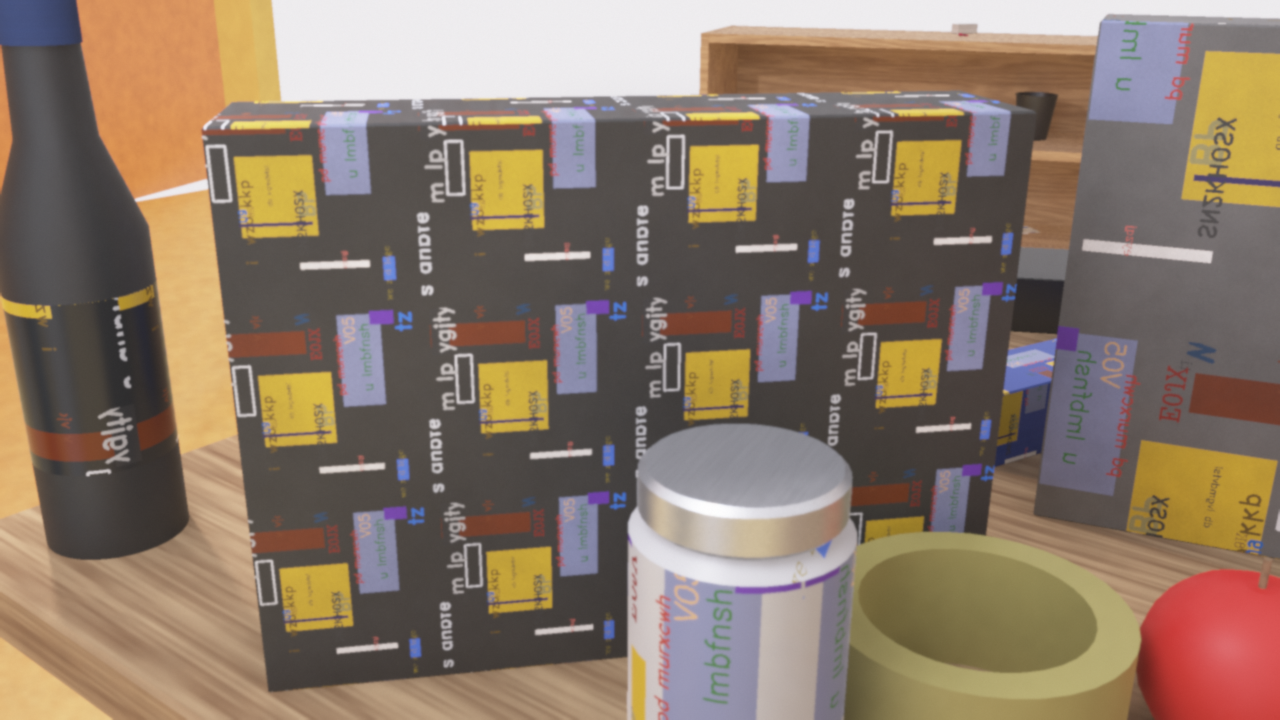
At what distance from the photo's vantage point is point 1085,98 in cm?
222.9

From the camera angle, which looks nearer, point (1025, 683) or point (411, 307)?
point (1025, 683)

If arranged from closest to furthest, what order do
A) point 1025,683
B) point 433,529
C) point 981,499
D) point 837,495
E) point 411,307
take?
point 837,495 < point 1025,683 < point 411,307 < point 433,529 < point 981,499

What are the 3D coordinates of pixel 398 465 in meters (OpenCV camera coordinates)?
(-0.082, 0.036, 0.394)

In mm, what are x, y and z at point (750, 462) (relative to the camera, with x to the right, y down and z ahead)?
(30, 28, 319)

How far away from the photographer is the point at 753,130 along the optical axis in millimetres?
378

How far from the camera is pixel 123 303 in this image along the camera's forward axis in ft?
1.568

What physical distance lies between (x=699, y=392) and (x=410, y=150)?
5.02 inches

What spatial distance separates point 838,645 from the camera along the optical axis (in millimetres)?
317

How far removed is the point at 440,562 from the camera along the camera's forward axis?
409 mm

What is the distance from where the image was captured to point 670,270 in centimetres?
38.9

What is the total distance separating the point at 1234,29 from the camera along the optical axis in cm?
45.5

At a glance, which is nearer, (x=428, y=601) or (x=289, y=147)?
(x=289, y=147)

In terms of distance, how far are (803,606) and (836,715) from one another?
4.6cm

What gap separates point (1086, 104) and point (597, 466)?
208.9 centimetres

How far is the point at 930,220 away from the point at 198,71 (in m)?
5.699

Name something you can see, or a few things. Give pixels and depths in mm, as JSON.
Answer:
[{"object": "jar", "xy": [740, 577], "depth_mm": 297}]

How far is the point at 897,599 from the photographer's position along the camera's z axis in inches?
16.62
